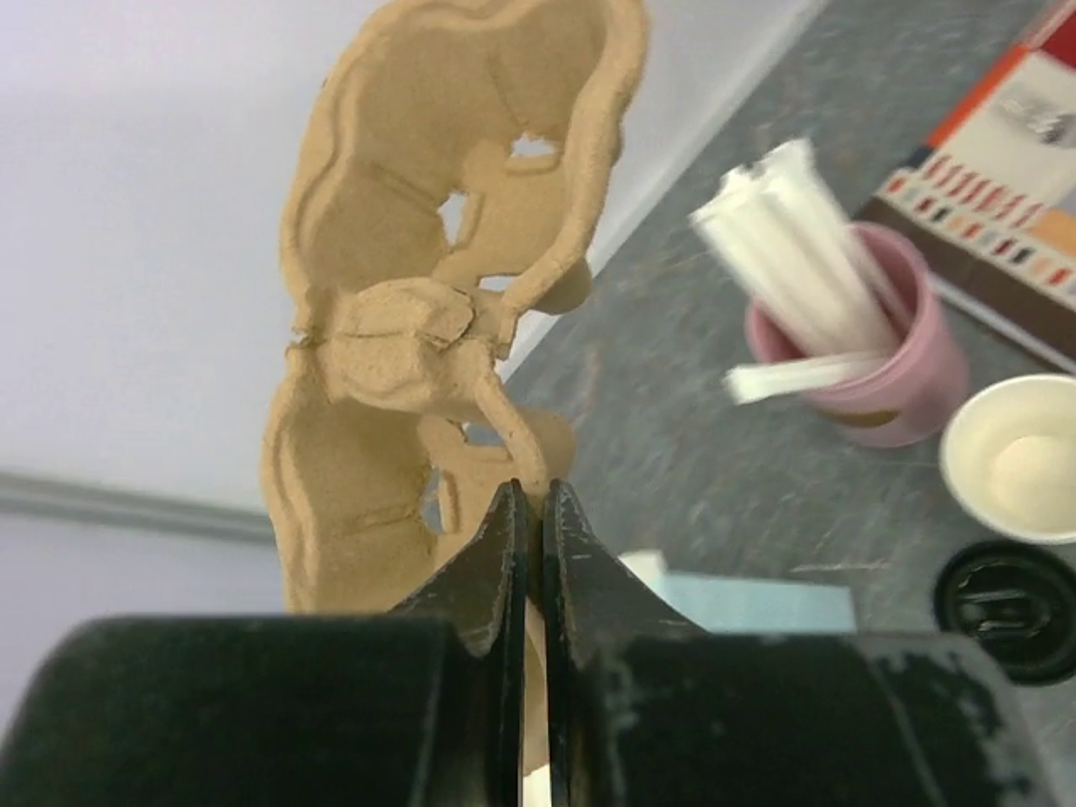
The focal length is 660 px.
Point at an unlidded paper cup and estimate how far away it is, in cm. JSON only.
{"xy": [1011, 441], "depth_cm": 41.1}
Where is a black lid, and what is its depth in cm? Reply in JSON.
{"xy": [1006, 596], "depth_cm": 41.6}
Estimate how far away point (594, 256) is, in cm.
73.1
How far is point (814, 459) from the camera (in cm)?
53.0
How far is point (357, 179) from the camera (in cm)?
18.9
